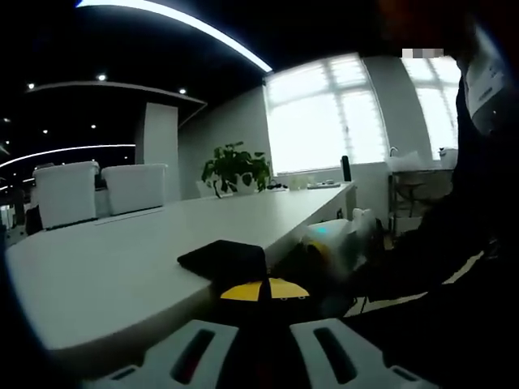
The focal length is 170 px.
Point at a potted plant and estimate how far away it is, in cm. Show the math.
Position in the image: (233, 166)
Edges: (203, 173), (268, 163)
Apparent span = sqrt((268 - 203)^2 + (173 - 163)^2) = 66 px
Actual span ≈ 39.5 cm
Distance = focal length * actual span / apparent span = 170 * 39.5 / 66 = 101.7 cm
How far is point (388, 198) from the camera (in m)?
1.797
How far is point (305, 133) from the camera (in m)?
2.358
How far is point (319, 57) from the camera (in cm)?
198.1
